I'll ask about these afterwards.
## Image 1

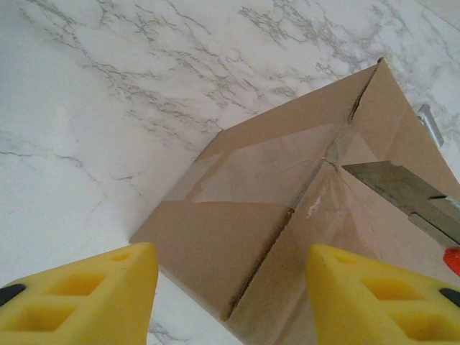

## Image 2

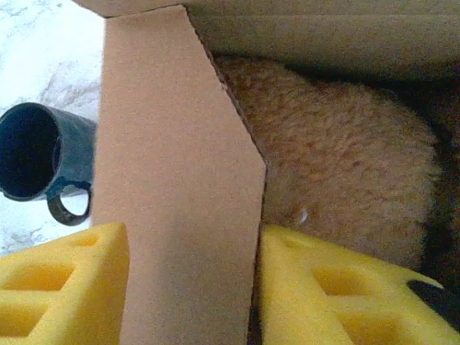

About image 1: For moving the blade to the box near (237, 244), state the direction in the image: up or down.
down

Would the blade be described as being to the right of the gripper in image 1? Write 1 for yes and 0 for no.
1

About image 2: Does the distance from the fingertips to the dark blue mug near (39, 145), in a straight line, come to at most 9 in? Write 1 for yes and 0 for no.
0

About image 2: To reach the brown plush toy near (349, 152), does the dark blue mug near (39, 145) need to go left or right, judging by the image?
right

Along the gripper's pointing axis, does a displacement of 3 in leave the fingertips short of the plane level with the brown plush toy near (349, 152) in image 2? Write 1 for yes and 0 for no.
0

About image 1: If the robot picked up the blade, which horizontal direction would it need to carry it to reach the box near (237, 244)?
left

